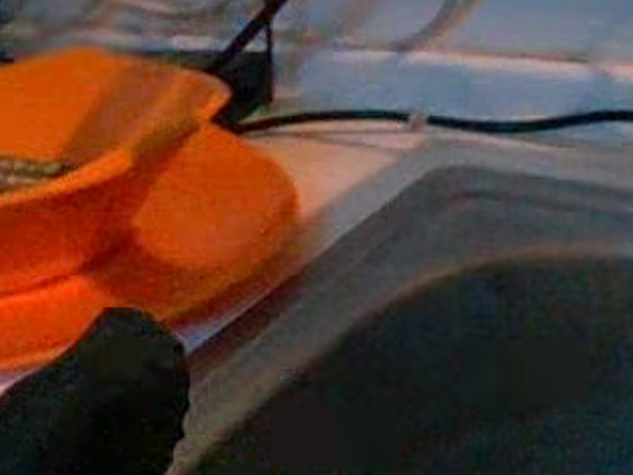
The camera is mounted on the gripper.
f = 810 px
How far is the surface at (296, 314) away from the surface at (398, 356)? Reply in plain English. The direct distance between the surface at (296, 314) and the surface at (398, 356) works out to 4.5 centimeters.
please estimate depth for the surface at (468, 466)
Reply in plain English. From the lens, the surface at (468, 466) is about 35.2 centimeters away.
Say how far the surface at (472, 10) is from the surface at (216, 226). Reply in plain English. distance from the surface at (472, 10) to the surface at (216, 226) is roughly 19.2 centimeters
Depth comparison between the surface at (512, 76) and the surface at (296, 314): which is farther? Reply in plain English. From the camera's viewpoint, the farther of the surface at (512, 76) and the surface at (296, 314) is the surface at (512, 76).
